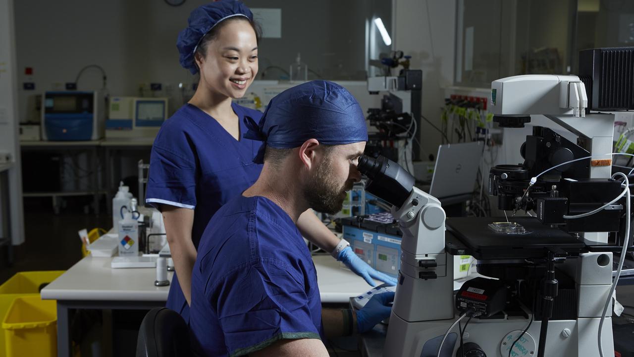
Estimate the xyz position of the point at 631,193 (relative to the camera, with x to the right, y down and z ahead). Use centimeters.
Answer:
(65, 3, 123)

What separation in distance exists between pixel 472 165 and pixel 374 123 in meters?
0.84

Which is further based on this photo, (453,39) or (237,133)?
(453,39)

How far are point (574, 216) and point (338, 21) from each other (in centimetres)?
543

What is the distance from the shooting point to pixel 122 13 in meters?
6.74

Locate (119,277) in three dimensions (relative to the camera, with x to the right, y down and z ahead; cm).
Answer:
(-72, 36, 218)

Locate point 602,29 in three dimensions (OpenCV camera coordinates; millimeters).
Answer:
(1336, -694, 2799)

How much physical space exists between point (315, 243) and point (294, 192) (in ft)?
2.28

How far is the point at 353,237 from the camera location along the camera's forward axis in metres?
2.18

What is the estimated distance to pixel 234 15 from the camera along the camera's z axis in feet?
5.68

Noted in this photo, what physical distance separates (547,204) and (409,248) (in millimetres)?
285

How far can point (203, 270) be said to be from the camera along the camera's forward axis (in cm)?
112

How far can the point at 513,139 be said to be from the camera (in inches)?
114

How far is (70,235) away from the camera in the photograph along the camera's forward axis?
5367mm

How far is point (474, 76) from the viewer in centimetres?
411

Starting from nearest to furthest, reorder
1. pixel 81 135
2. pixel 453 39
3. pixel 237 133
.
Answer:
1. pixel 237 133
2. pixel 453 39
3. pixel 81 135

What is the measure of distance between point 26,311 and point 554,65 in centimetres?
277

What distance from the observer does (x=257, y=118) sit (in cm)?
189

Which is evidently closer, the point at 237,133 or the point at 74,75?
the point at 237,133

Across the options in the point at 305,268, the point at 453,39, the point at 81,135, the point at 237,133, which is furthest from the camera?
the point at 81,135

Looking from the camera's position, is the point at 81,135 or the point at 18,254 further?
the point at 81,135

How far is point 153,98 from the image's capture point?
644 cm

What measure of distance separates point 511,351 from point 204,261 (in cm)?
65
